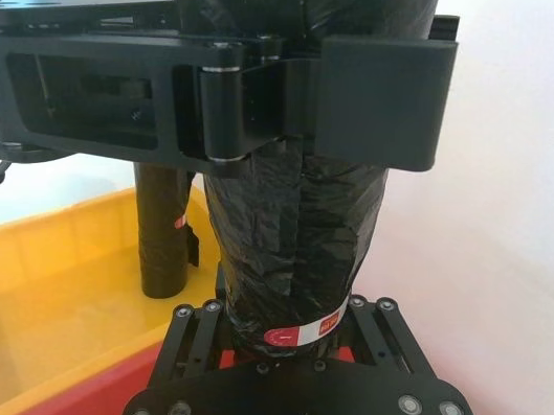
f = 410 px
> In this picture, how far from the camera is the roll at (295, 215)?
Roughly 8.9 centimeters.
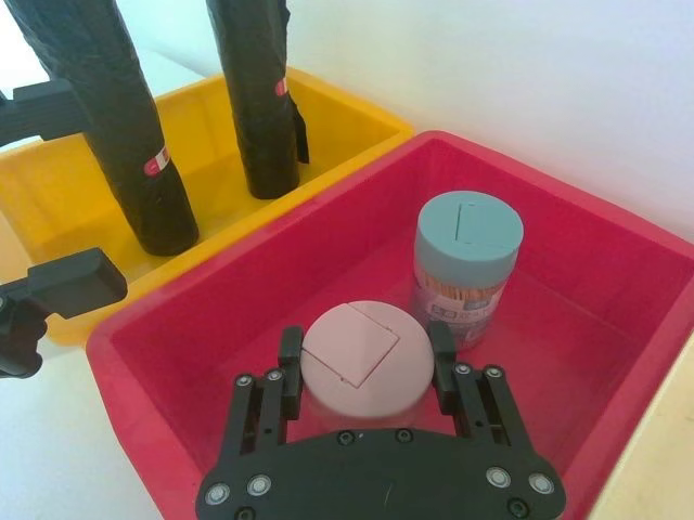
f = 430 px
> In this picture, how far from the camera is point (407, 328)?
Roughly 16.6 centimeters.
